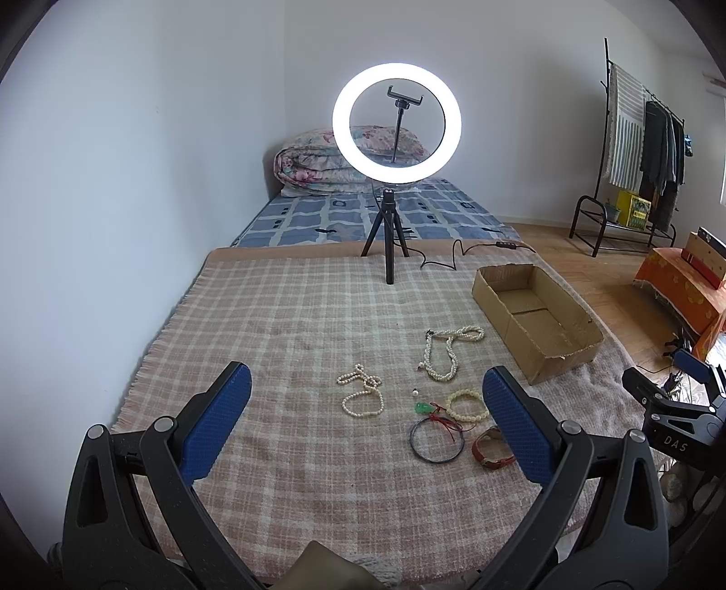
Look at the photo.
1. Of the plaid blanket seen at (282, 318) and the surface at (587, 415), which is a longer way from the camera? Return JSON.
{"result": "plaid blanket seen at (282, 318)"}
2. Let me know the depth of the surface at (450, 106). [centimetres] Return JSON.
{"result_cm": 45.3}
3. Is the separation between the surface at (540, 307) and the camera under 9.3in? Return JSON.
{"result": false}
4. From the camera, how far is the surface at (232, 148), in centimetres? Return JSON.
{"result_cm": 80.6}
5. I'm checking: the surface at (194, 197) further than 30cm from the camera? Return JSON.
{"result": true}
